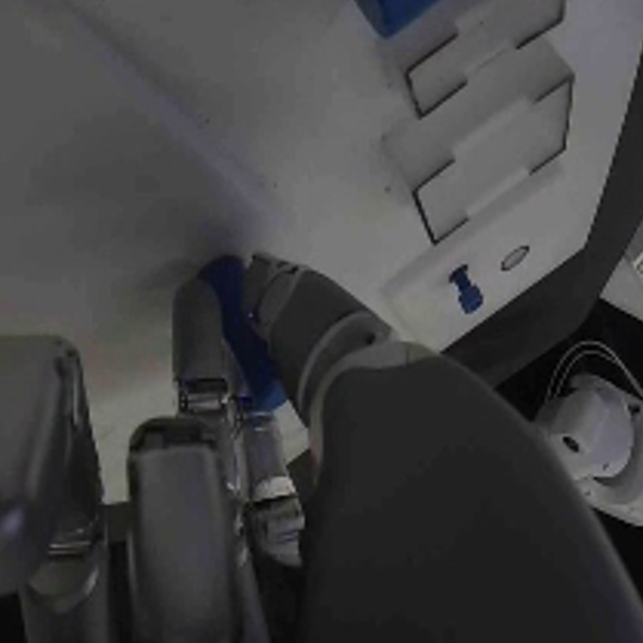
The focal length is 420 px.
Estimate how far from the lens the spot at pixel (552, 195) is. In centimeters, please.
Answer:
The camera is 21.7 cm from the spot at pixel (552, 195).
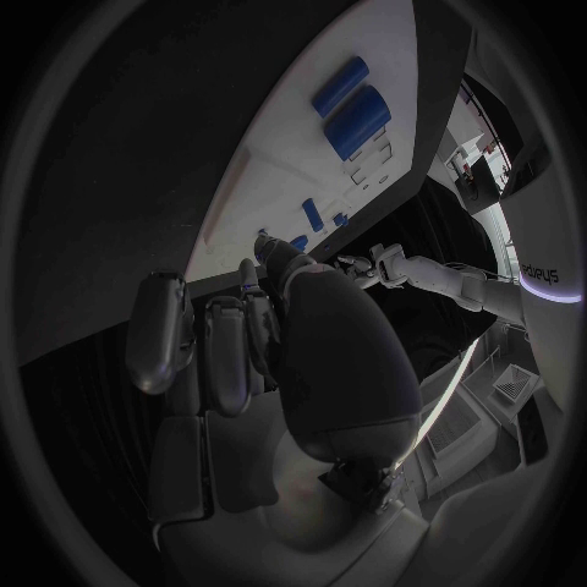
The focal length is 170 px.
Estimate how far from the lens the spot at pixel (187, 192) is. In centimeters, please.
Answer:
The camera is 12.1 cm from the spot at pixel (187, 192).
